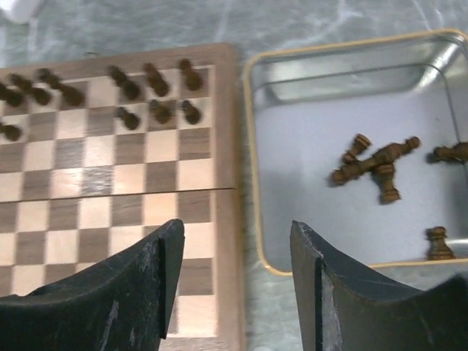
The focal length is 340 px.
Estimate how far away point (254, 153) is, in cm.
27.0
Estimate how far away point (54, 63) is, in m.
0.347
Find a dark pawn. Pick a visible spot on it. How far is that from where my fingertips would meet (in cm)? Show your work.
Where the fingertips would meet: pixel (236, 230), depth ≈ 14.9 cm
Dark pawn: pixel (131, 120), depth ≈ 31.0 cm
Forward = object depth - fingertip depth = 31.0 - 14.9 = 16.1 cm
Right of the fingertips ≈ -10.2 cm
Down from the fingertips ≈ -8.0 cm
Distance = √(forward² + right² + down²) = √(16.1² + (-10.2)² + (-8.0)²) = 20.7 cm
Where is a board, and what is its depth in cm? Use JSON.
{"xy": [58, 194], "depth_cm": 31.5}
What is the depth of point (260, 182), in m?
0.318
